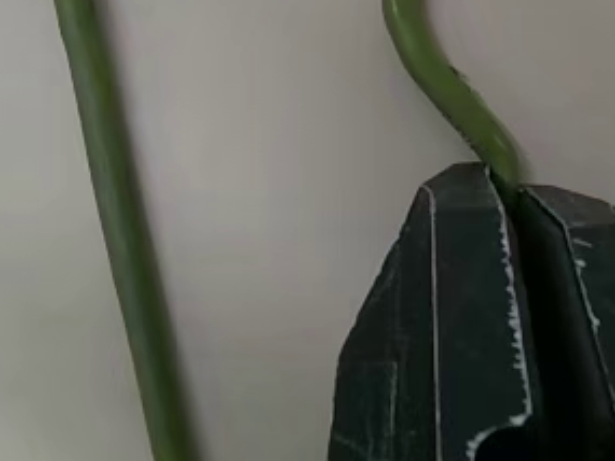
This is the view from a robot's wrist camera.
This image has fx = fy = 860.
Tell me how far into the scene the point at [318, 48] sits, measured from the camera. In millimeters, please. It's about 107 mm away.
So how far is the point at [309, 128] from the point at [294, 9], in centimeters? Just about 1.5 cm.
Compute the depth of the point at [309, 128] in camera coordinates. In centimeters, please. Depth: 10.7 cm.
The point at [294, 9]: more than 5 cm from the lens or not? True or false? true
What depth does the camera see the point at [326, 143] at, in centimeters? Around 10.7 cm.
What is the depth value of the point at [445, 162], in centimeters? The camera is 10.7 cm from the point at [445, 162].
